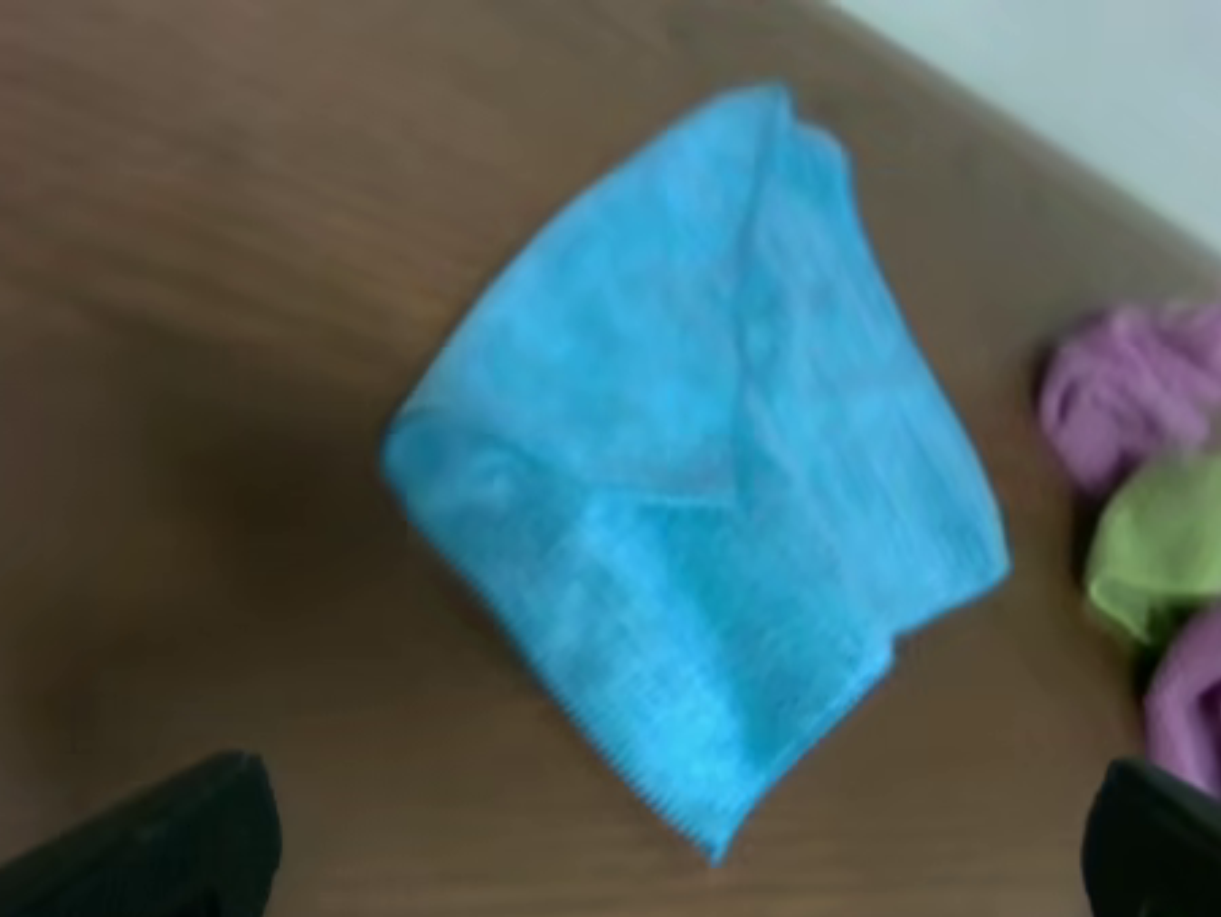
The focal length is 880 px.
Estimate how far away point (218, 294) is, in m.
0.25
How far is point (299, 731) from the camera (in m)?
0.22
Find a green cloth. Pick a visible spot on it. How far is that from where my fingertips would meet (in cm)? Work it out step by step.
Where the fingertips would meet: at (665, 802), depth ≈ 9.5 cm
Green cloth: at (1195, 519), depth ≈ 45.1 cm
Ahead = object depth − fingertip depth = 45.1 − 9.5 = 35.6 cm
Right of the fingertips ≈ 27.0 cm
Down from the fingertips ≈ -1.9 cm
Total distance = √(ahead² + right² + down²) = √(35.6² + 27.0² + (-1.9)²) = 44.7 cm
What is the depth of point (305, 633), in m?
0.23
